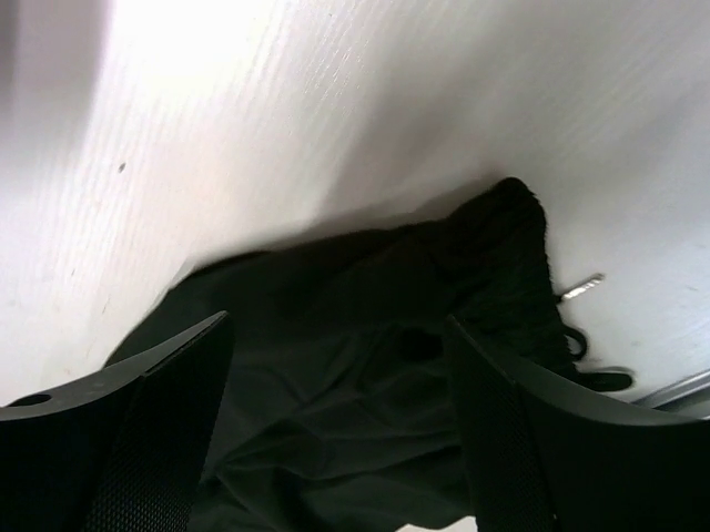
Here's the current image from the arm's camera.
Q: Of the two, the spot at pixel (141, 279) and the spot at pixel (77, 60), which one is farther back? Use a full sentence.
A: Between the spot at pixel (141, 279) and the spot at pixel (77, 60), the more distant from the lens is the spot at pixel (141, 279).
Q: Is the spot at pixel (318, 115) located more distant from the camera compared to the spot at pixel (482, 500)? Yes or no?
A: yes
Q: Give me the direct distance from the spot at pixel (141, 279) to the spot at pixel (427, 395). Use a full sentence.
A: As the crow flies, the spot at pixel (141, 279) to the spot at pixel (427, 395) is 16.4cm.
